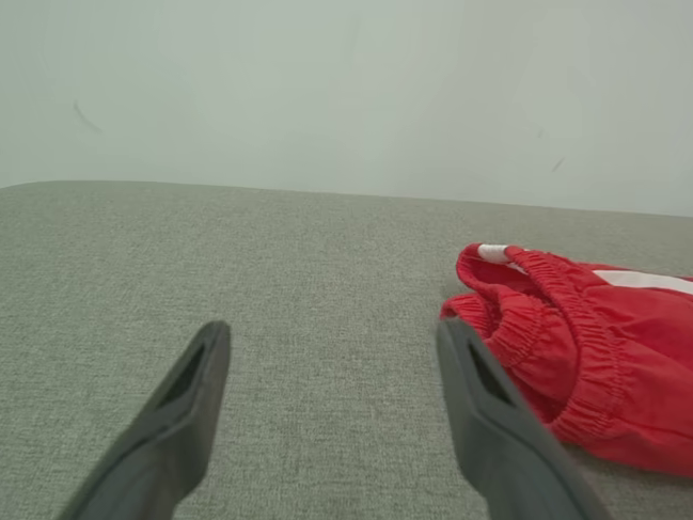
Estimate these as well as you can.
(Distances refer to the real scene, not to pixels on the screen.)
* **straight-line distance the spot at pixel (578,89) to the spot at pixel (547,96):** 0.034 metres
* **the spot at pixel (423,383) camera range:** 0.234 metres
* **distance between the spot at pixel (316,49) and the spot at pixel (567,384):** 0.455 metres
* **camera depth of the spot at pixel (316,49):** 0.551 metres
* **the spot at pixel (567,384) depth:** 0.201 metres
